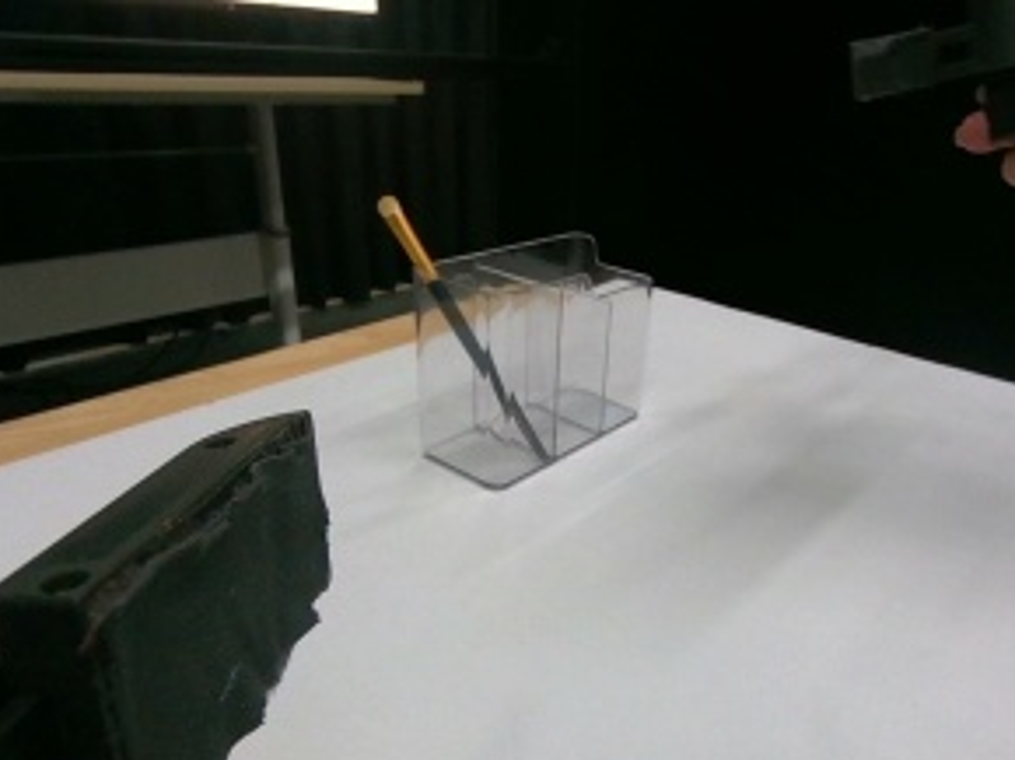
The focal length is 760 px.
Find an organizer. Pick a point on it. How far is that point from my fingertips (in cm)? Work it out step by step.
Where the fingertips would meet: pixel (680, 471), depth ≈ 11.4 cm
Organizer: pixel (540, 358), depth ≈ 37.6 cm
Forward = object depth - fingertip depth = 37.6 - 11.4 = 26.2 cm
Right of the fingertips ≈ -4.7 cm
Down from the fingertips ≈ -3.8 cm
Distance = sqrt(forward^2 + right^2 + down^2) = sqrt(26.2^2 + (-4.7)^2 + (-3.8)^2) = 26.9 cm
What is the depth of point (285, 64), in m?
1.133
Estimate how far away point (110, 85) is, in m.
1.048
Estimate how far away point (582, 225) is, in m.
1.595
